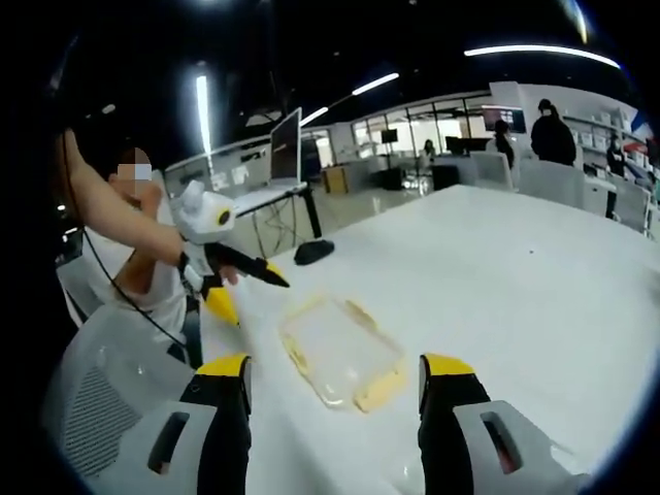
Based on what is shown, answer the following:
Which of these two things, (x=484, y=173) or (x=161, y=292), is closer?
(x=161, y=292)

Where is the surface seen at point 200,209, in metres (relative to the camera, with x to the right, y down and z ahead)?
(-0.182, -0.061, 0.255)

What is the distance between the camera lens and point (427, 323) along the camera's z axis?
0.26m

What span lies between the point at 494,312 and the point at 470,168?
14.363ft

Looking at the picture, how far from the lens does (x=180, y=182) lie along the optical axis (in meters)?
4.44

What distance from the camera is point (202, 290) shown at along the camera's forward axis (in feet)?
0.75

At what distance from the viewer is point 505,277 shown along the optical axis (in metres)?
0.29

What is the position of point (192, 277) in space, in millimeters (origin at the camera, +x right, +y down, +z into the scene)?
(-177, 30, 231)

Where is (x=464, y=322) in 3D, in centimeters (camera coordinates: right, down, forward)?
(17.2, 9.0, 24.1)

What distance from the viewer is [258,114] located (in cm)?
411.9

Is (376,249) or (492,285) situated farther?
(376,249)

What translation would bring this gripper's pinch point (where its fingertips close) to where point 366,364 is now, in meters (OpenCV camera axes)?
(0.026, 0.071, 0.098)

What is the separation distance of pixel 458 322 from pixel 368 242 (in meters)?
0.32

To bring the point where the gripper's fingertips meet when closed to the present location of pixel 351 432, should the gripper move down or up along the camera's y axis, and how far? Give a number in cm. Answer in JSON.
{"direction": "down", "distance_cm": 11.1}

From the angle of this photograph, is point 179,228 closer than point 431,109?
Yes

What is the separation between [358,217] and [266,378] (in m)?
3.29

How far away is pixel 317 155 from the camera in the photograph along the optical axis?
5208 millimetres

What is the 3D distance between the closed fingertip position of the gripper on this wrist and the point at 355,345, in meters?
0.14

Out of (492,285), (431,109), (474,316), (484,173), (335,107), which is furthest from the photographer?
(335,107)

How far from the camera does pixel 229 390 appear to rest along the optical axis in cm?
6.8

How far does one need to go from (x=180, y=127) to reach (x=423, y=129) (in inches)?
217.06

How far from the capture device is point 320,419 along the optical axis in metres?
0.17

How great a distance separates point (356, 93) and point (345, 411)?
5.50 meters

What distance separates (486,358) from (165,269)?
0.79 metres

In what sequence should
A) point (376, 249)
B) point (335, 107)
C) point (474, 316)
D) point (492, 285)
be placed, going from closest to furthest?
1. point (474, 316)
2. point (492, 285)
3. point (376, 249)
4. point (335, 107)

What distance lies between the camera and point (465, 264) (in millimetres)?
357

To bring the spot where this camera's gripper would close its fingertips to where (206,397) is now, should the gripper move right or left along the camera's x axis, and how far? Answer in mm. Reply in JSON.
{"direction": "left", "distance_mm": 59}
